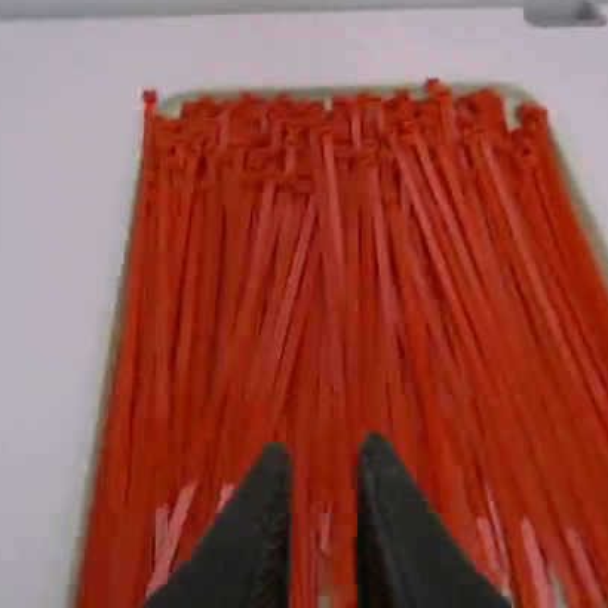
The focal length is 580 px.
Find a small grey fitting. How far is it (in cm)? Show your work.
Location: (565, 14)
Opposite edges: (524, 13), (602, 13)
Size in pixels = 602 - 524 = 78 px
Physical size ~ 6.7 cm
Depth = focal length * physical size / size in pixels = 580 * 6.7 / 78 = 49.8 cm
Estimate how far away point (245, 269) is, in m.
0.30
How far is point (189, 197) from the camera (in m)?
0.33
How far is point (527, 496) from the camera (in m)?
0.24
